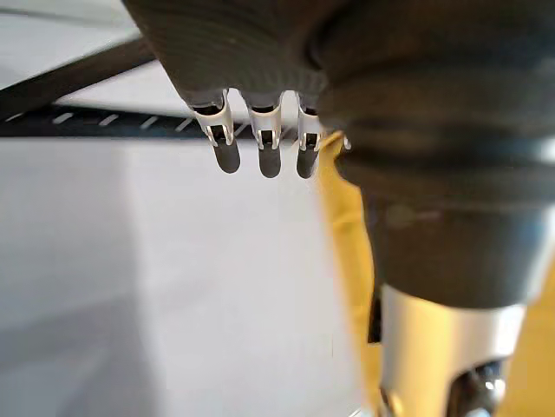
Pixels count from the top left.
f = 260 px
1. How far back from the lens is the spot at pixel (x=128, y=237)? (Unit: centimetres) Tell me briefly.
That's 55.2 centimetres.
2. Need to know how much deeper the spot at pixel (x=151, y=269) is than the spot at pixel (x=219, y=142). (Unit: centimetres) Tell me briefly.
Around 41.6 centimetres, I think.
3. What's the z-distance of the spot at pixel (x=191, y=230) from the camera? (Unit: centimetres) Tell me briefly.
63.4 centimetres from the camera.
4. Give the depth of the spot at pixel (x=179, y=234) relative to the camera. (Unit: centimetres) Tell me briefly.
Its depth is about 61.7 centimetres.
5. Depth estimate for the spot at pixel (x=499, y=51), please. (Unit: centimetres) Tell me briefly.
Close to 4.0 centimetres.
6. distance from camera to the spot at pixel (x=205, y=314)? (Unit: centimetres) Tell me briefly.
That's 62.0 centimetres.
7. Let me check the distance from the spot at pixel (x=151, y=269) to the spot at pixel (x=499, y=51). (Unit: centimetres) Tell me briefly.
About 63.7 centimetres apart.
